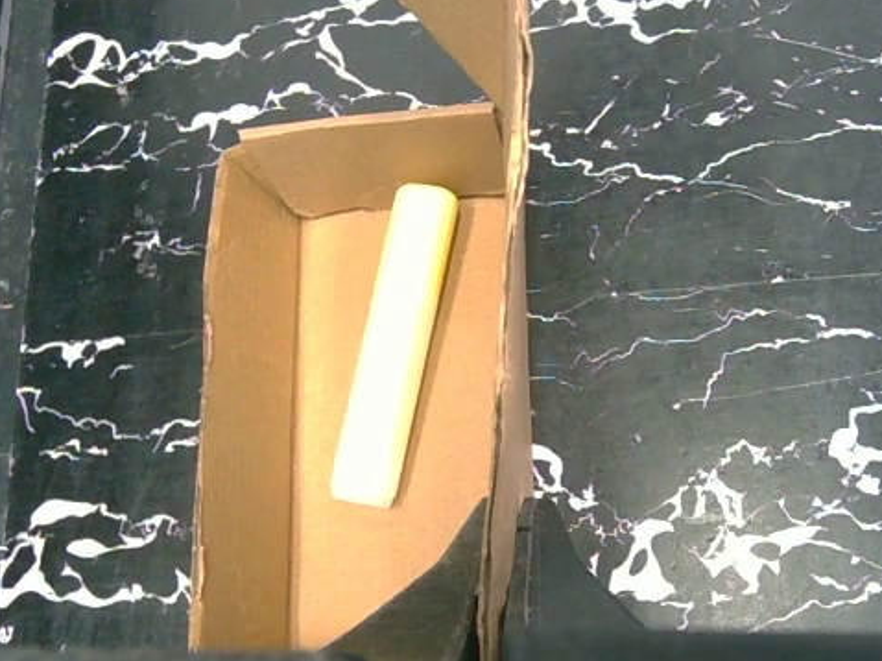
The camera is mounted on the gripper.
For a two-finger grasp, how wide is the yellow highlighter?

roughly 22 mm

How far away does the paper box sit from the point where this was shot?

About 279 mm from the camera.

How far from the yellow highlighter at (416, 248) is the paper box at (309, 560)?

My estimate is 115 mm.

Give the true size of the yellow highlighter along its longest axis.

Roughly 113 mm at its longest.

